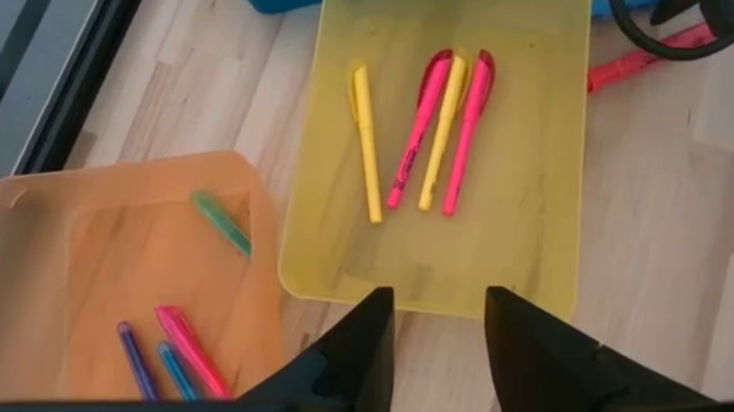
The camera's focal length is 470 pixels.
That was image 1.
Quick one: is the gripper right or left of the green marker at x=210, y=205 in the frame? Right.
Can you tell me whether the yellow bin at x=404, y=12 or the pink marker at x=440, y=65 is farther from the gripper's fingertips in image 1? The yellow bin.
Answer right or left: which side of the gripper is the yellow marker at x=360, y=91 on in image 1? Left.
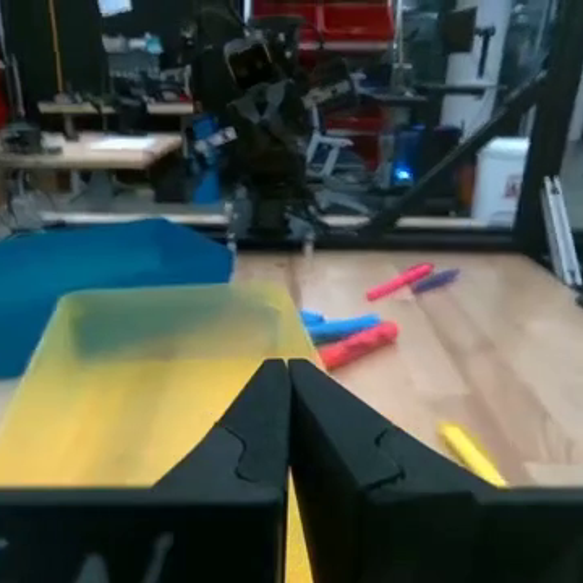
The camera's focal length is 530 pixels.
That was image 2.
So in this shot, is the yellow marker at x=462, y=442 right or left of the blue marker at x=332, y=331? Right.
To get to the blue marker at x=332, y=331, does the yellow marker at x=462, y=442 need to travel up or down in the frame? Up.
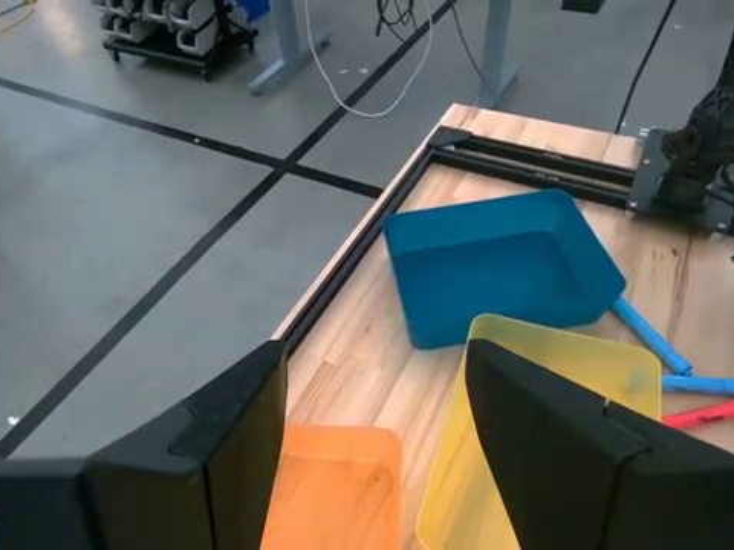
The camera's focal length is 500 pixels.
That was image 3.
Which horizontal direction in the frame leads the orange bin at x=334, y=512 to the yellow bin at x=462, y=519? Right.
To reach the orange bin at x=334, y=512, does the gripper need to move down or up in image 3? Down.
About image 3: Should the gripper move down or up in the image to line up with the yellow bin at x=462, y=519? Down.
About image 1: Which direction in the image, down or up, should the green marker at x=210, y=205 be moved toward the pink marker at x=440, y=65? Up.
